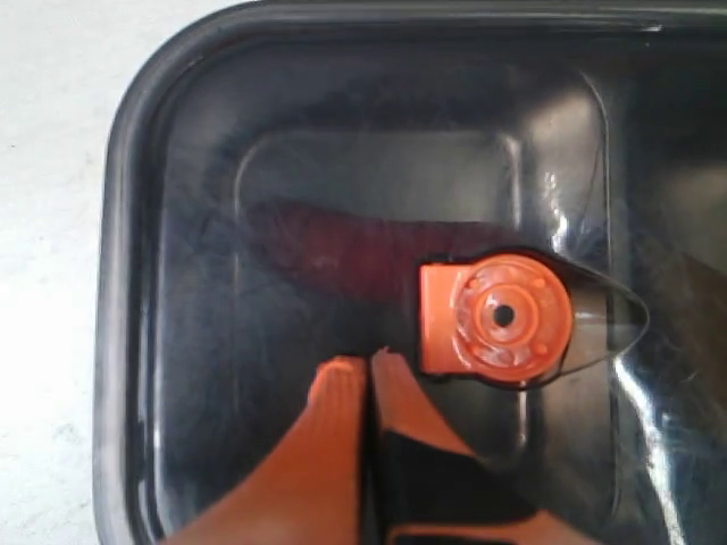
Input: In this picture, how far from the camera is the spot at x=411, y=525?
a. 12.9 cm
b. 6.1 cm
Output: b
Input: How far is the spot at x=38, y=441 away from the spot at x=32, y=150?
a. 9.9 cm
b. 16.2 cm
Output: a
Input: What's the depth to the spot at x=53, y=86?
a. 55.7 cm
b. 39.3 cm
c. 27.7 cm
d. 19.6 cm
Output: d
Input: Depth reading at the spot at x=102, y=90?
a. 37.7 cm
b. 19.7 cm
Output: b
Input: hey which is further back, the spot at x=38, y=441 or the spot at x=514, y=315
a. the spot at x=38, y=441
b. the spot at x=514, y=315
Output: a
